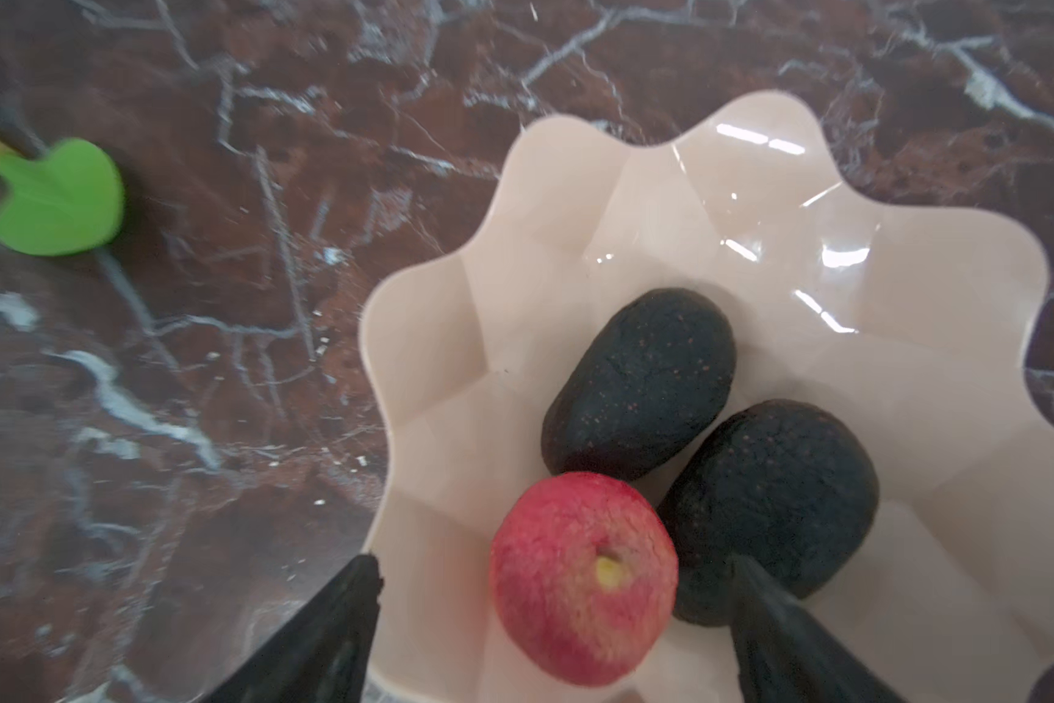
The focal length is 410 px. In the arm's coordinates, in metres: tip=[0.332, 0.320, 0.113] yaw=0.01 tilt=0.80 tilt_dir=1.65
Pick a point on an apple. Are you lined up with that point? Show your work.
Apple: at (582, 576)
Where the gripper would land if lowered straight down: (548, 559)
Gap right in the image ≈ 0.010 m
Gap up in the image ≈ -0.004 m
Image right, in the arm's axes = (cos(yaw), sin(yaw)) = (cos(0.01), sin(0.01)) = (1.000, 0.010)
Image up, in the arm's axes = (-sin(yaw), cos(yaw)) = (-0.010, 1.000)
Move = gap right × image right + gap up × image up = 0.010 × (1.000, 0.010) + (-0.004) × (-0.010, 1.000) = (0.010, -0.004) m
Target = tip + move = (0.332, 0.320) + (0.010, -0.004) = (0.342, 0.316) m
Distance to move = √(0.010² + (-0.004)²) = 0.011 m
Lined up (within 0.02 m)? 0.011 < 0.02, so yes
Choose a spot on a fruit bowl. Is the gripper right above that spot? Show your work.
Fruit bowl: at (768, 224)
Where the gripper would land if lowered straight down: (548, 559)
Gap right in the image ≈ 0.099 m
Gap up in the image ≈ 0.123 m
Image right, in the arm's axes = (cos(yaw), sin(yaw)) = (cos(0.01), sin(0.01)) = (1.000, 0.010)
Image up, in the arm's axes = (-sin(yaw), cos(yaw)) = (-0.010, 1.000)
Move = gap right × image right + gap up × image up = 0.099 × (1.000, 0.010) + 0.123 × (-0.010, 1.000) = (0.098, 0.124) m
Target = tip + move = (0.332, 0.320) + (0.098, 0.124) = (0.430, 0.444) m
Distance to move = √(0.098² + 0.124²) = 0.158 m
Lined up (within 0.02 m)? 0.158 ≥ 0.02, so no
